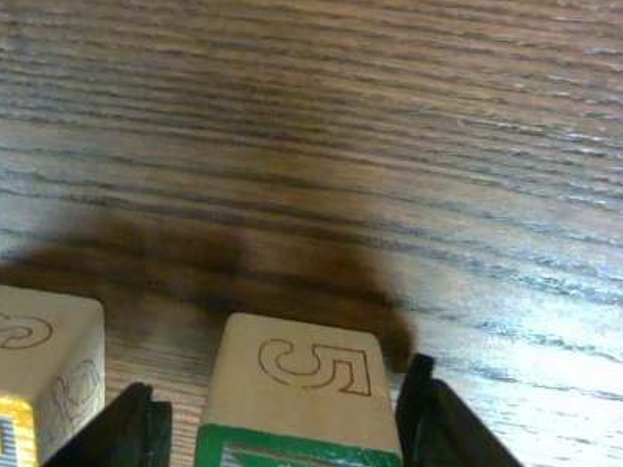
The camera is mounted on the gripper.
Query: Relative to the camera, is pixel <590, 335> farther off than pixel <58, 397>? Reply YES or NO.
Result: YES
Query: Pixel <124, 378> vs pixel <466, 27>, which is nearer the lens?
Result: Pixel <466, 27>
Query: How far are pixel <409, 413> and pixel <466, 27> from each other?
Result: Approx. 6.3 cm
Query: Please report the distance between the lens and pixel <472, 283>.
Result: Approx. 9.9 cm
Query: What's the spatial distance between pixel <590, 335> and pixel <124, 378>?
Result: Approx. 9.5 cm
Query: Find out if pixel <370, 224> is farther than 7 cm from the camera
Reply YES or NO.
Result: YES
